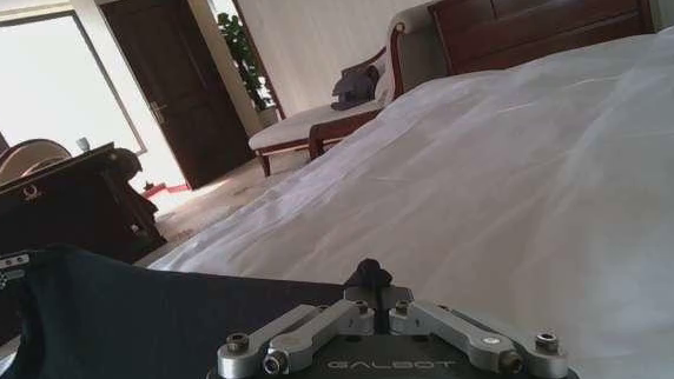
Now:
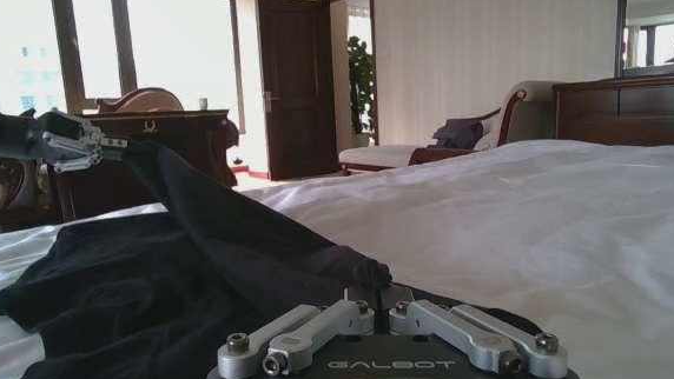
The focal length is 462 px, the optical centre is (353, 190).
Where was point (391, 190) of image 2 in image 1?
[262, 245]
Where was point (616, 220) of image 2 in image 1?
[494, 230]
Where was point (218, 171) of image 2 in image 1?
[130, 205]
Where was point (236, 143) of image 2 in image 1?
[138, 168]
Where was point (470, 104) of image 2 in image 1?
[357, 46]
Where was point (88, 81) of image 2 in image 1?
out of view
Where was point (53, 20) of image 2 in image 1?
out of view
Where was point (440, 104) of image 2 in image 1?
[328, 55]
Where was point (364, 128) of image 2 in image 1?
[267, 103]
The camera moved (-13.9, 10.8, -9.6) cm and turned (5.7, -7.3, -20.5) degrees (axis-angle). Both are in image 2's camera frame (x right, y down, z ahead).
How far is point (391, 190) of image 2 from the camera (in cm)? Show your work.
Match in image 1: (262, 245)
Lens distortion: small
With the camera's turn undone = (262, 245) rotated by (-5.7, 7.3, 20.5) degrees = (299, 265)
Disparity in x = 299 - 391 = -92 px
Pixels from centre = 299 - 353 = -54 px
Depth = (focal length · move right - pixels from centre · move ahead) / disparity = (462 · (-13.9) - (-54) · (-9.6)) / (-92) = (-6421.8 - 518.4) / (-92) = -6940.2 / (-92) = 75.4 cm
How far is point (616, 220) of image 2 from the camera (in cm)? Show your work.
Match in image 1: (494, 230)
Lens distortion: small
With the camera's turn undone = (494, 230) rotated by (-5.7, 7.3, 20.5) degrees = (530, 340)
Disparity in y = 340 - 220 = 120 px
Pixels from centre = 340 - 190 = 150 px
Depth = (focal length · move down - pixels from centre · move ahead) / disparity = (462 · 10.8 - 150 · (-9.6)) / 120 = (4989.6 - (-1440)) / 120 = 6429.6 / 120 = 53.6 cm
